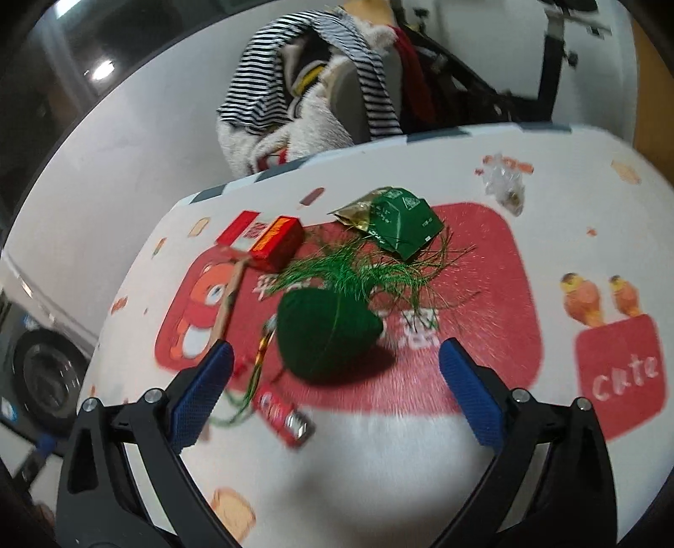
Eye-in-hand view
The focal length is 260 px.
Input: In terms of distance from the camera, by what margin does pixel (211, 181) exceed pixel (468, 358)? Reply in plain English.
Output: 0.820 meters behind.
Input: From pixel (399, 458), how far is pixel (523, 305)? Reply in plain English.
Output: It's about 0.123 meters.
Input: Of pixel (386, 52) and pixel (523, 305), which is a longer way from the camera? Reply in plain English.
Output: pixel (386, 52)
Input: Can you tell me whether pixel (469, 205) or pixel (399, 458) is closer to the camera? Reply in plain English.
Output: Going with pixel (399, 458).
